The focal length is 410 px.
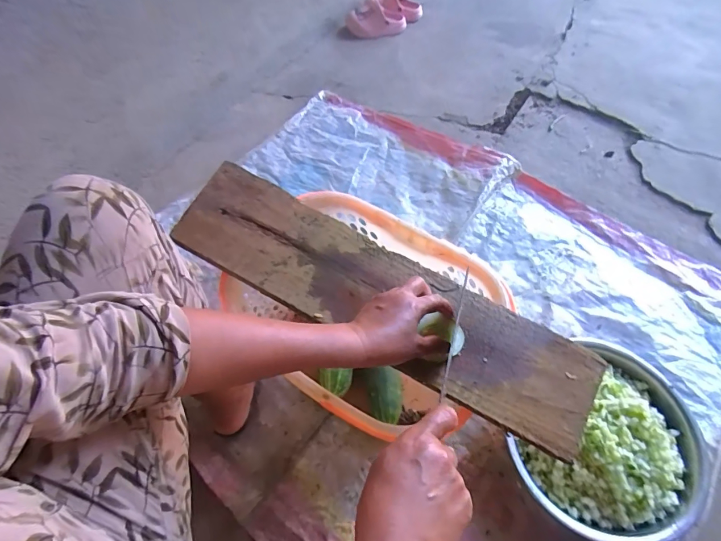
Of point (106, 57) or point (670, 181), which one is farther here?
point (670, 181)

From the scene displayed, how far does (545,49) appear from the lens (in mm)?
1284

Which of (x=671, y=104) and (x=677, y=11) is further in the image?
(x=677, y=11)

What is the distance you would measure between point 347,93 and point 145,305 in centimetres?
108.3

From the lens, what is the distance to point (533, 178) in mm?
973

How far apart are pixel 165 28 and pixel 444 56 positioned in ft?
2.690

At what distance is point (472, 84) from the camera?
3.945 feet

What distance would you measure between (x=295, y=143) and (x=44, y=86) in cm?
52.9

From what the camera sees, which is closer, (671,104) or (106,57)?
(106,57)

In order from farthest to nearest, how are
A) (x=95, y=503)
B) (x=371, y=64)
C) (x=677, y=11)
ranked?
(x=677, y=11) > (x=371, y=64) > (x=95, y=503)

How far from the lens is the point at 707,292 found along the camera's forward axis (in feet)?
2.702

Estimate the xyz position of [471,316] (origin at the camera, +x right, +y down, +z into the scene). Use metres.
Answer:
(0.145, 0.060, 0.534)

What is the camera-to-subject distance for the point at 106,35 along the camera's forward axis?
797 millimetres

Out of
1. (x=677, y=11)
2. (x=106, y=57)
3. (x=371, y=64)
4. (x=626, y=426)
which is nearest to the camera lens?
(x=626, y=426)

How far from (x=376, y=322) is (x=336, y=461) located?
36.0cm

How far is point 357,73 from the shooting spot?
127.8cm

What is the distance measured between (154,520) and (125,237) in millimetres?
252

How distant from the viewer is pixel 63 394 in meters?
0.269

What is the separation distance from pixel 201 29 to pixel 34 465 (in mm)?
984

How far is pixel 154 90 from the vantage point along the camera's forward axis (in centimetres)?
94.7

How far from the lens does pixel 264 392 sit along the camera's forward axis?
731 mm

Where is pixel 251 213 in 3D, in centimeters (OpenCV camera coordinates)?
(-17.2, -8.9, 64.2)

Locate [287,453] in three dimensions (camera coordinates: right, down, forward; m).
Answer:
(-0.123, 0.310, 0.692)
